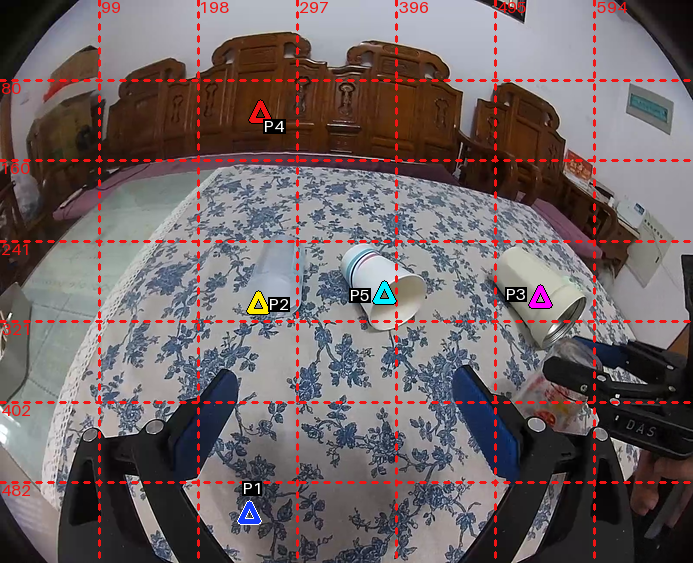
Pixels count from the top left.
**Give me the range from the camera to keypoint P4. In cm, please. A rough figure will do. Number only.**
105

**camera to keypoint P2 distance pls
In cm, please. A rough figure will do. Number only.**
28

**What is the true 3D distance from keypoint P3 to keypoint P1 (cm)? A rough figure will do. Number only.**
37

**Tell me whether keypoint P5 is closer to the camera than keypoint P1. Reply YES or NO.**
NO

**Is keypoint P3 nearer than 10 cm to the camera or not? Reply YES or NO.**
NO

